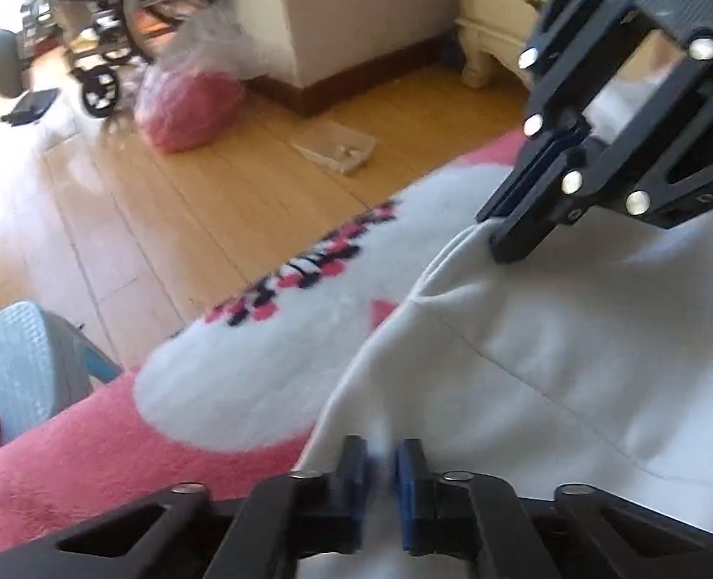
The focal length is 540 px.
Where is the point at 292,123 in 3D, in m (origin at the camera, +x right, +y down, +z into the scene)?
(-0.152, -0.391, 1.227)

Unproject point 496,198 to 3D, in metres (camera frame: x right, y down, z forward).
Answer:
(0.052, -0.035, 0.198)

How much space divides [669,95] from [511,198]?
7.5 centimetres

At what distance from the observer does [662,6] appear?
12.8cm

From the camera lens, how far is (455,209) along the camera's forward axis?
0.230 m

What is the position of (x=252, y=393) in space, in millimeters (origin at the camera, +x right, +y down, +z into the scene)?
(-36, 35, 182)

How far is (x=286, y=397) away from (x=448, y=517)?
0.297 ft

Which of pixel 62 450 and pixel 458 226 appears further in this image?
pixel 458 226

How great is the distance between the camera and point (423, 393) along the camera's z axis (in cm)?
16.3

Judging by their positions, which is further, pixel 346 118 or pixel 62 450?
pixel 346 118

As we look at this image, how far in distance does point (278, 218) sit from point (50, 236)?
1.888 feet

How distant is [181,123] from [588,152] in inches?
46.59

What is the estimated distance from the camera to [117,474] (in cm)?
16.7

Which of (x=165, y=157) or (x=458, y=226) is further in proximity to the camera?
(x=165, y=157)

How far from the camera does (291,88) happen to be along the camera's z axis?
48.06 inches

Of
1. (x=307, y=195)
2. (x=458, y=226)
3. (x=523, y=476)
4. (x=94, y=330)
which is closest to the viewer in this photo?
(x=523, y=476)

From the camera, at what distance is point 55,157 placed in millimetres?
1373

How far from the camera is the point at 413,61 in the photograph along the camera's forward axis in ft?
4.288

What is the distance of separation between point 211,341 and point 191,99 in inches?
43.93

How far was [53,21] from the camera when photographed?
122.1 cm

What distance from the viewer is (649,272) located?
0.182 m

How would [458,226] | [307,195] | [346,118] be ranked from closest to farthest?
[458,226], [307,195], [346,118]

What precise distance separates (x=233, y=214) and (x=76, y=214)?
43.3cm
